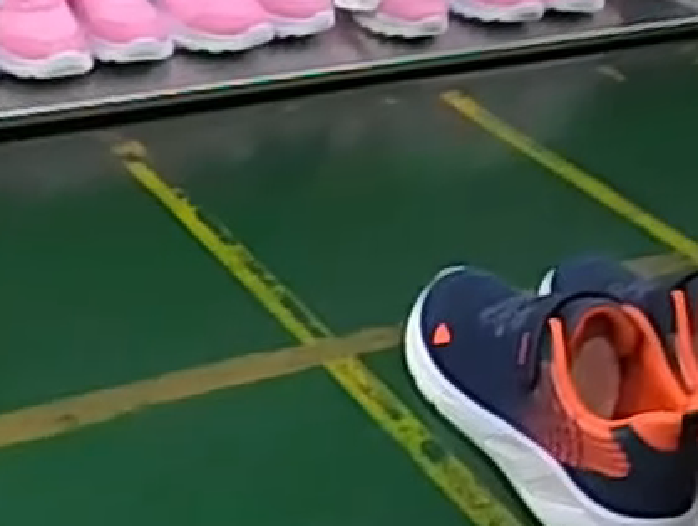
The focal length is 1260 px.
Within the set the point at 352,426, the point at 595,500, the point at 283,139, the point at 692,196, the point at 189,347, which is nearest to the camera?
the point at 595,500

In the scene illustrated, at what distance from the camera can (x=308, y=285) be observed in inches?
50.80

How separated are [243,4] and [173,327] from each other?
0.37 metres

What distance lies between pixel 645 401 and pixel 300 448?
0.21 meters

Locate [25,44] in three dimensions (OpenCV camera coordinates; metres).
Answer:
(-0.292, -0.198, 1.129)

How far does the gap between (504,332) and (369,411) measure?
102mm

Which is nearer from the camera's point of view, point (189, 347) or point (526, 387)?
point (526, 387)

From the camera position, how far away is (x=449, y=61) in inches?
54.27

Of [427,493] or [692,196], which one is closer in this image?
[427,493]

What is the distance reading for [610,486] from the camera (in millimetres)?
699

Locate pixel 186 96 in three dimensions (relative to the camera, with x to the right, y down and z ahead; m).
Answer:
(-0.156, -0.160, 1.212)

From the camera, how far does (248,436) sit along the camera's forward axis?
77.3 cm

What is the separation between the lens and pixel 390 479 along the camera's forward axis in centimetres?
75.5

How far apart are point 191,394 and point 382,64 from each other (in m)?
0.58

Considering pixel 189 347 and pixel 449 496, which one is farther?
pixel 189 347

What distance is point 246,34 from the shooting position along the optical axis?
3.922 feet

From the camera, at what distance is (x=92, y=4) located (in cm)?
116.1

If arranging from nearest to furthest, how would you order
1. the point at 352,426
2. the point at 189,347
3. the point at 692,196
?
1. the point at 352,426
2. the point at 189,347
3. the point at 692,196

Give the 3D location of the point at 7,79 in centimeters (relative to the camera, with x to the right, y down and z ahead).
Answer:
(-30.2, -16.2, 110.2)

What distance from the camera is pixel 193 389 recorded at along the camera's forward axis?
80.3 cm

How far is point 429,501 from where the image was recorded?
741 mm

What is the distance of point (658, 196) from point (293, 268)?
2.991 feet

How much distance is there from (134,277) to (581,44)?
0.62 meters
